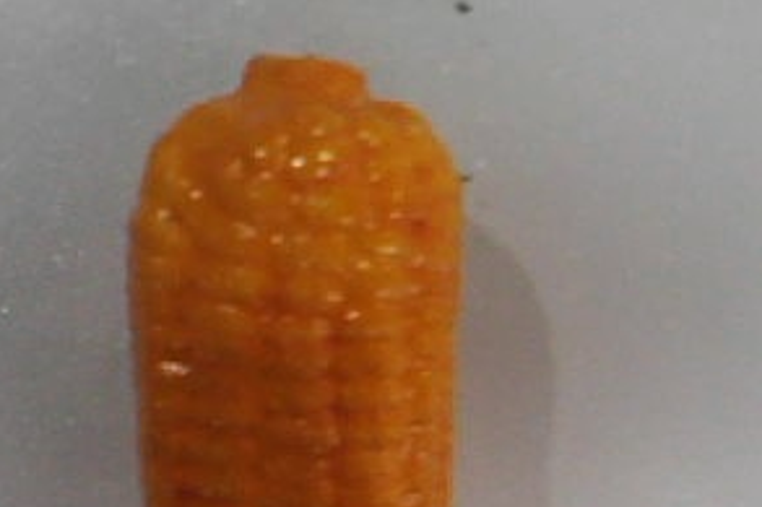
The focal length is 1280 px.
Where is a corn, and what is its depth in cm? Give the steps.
Position in the image: (300, 219)
Edges: (149, 505), (451, 505)
Size in the image = 451 - 149 = 302 px
True size ≈ 4.0 cm
Depth = focal length × true size / size in the image = 1280 × 4.0 / 302 = 17.0 cm
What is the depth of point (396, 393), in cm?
16.3
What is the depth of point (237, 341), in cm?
16.0
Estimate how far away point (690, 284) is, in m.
0.198
